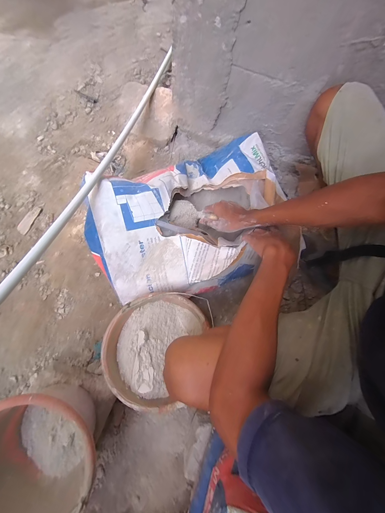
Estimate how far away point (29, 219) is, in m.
0.669
